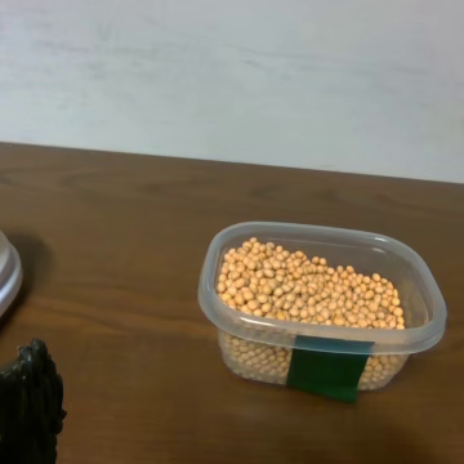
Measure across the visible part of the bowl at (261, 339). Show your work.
Actual size ≈ 15.4 cm
Opposite edges: (199, 296), (444, 317)
Size in pixels = √((444 − 199)² + (317 − 296)²) = 246 px
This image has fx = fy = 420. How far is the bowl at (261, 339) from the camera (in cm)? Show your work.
Depth = focal length × actual size / size in pixels = 420 × 15.4 / 246 = 26.3 cm
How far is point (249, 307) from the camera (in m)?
0.263
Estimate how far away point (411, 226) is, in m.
0.508
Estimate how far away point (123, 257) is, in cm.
40.3
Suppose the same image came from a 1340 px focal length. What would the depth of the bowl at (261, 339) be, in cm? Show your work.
Depth = focal length × actual size / size in pixels = 1340 × 15.4 / 246 = 83.9 cm
